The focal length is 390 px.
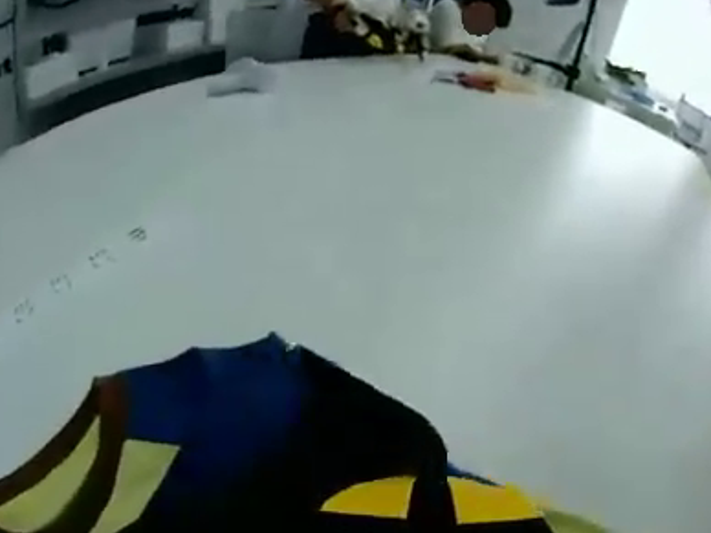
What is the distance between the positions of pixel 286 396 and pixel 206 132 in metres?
0.437

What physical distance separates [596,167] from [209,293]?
0.610 meters

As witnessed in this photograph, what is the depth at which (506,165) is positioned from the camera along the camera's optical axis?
1.568ft

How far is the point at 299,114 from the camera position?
1.874 ft

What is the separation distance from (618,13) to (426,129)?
550.6 centimetres

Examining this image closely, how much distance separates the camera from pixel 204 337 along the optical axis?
220 mm

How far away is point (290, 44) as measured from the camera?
1.829 meters

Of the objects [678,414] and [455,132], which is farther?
[455,132]

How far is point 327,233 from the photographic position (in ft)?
1.025

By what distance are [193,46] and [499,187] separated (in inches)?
80.09

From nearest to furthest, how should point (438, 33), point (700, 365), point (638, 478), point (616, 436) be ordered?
point (638, 478) → point (616, 436) → point (700, 365) → point (438, 33)

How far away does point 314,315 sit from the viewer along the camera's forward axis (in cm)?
24.0

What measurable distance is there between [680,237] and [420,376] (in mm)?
460

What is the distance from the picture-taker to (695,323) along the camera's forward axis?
25.6 cm

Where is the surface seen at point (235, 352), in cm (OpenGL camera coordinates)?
(-6.9, -4.6, -20.8)

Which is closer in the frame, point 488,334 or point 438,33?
point 488,334

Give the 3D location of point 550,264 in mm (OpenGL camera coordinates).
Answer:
(166, 4, -304)

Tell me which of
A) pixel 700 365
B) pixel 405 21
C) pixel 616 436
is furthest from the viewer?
pixel 405 21

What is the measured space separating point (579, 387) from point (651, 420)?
2.27 inches

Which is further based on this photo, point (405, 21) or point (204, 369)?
point (405, 21)

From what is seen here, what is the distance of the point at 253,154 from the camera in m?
0.434

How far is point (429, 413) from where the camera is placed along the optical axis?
18.8 cm

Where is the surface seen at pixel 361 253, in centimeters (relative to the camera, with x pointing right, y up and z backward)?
(0.5, 1.0, -29.5)
